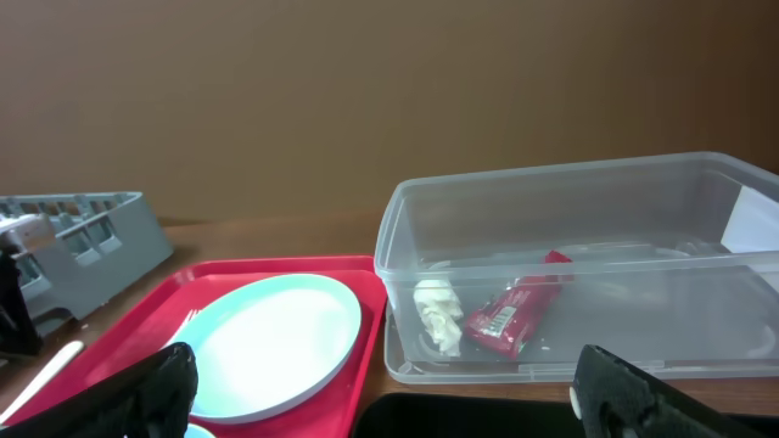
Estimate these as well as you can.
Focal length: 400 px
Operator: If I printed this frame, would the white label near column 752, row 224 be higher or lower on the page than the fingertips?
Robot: higher
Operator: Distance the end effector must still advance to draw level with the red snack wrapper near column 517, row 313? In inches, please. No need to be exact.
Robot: roughly 6 inches
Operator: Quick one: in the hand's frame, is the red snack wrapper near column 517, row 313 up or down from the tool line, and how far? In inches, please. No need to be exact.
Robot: down: 4 inches
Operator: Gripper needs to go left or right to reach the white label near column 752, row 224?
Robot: right
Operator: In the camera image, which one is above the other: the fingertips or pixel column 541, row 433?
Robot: the fingertips
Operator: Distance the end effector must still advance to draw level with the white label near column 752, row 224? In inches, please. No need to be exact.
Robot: roughly 9 inches
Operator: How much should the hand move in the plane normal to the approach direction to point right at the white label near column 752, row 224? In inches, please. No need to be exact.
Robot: right: 12 inches and down: 3 inches
